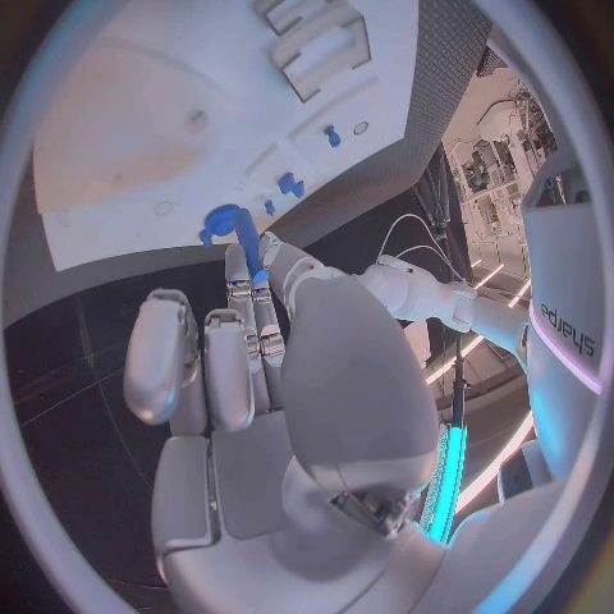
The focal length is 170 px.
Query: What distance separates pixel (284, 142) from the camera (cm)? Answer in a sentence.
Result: Pixel (284, 142) appears at a camera distance of 16.6 cm.
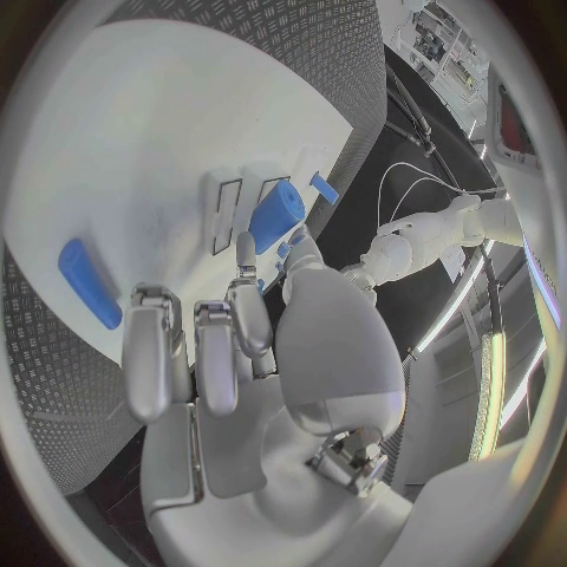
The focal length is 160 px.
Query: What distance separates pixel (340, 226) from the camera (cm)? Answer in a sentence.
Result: Pixel (340, 226) appears at a camera distance of 76.8 cm.
